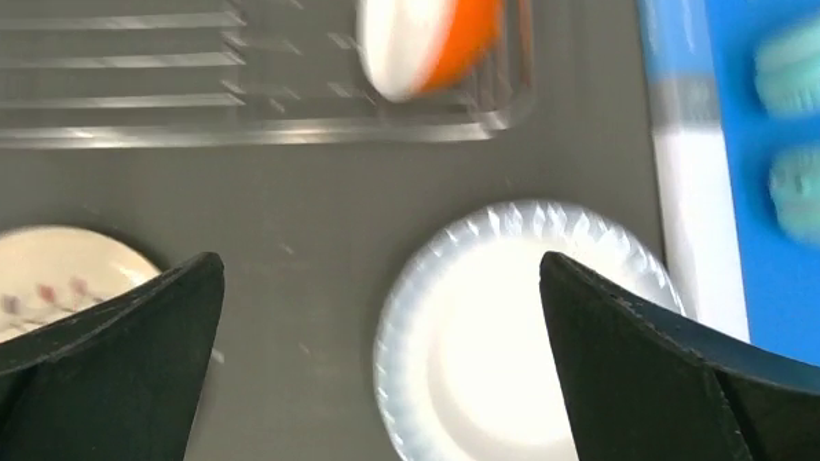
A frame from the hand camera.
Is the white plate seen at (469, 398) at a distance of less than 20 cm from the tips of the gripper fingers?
nope
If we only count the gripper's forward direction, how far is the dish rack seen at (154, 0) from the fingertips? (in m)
0.302 m
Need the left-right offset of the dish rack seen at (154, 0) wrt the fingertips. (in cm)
18.2 cm to the left
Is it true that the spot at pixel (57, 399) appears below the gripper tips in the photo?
yep
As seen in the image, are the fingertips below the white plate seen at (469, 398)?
nope
